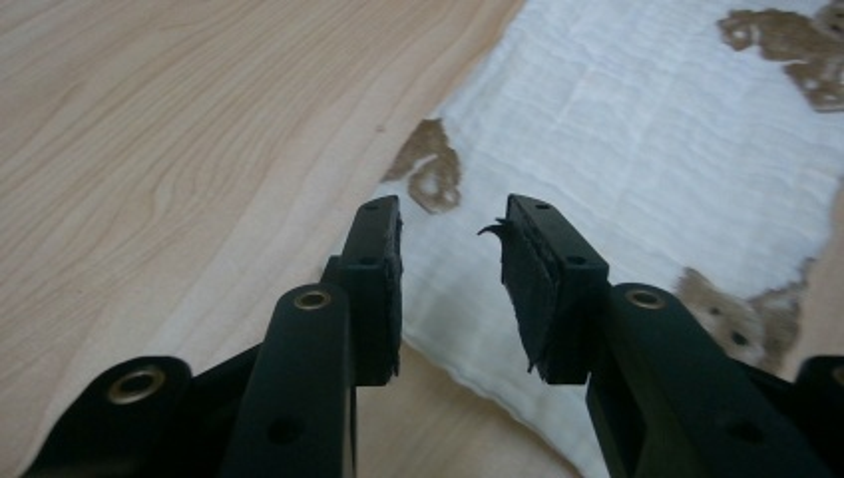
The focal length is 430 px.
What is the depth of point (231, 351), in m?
0.144
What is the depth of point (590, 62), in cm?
19.9
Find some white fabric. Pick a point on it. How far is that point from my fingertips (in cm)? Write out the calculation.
Where the fingertips would meet: at (461, 263), depth: about 11.2 cm
White fabric: at (614, 118), depth: about 18.5 cm
Ahead = object depth - fingertip depth = 18.5 - 11.2 = 7.3 cm
Right of the fingertips: about 7.3 cm
Down from the fingertips: about -5.8 cm
Straight-line distance = sqrt(ahead^2 + right^2 + down^2) = sqrt(7.3^2 + 7.3^2 + (-5.8)^2) = 11.8 cm
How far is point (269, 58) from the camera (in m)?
0.198
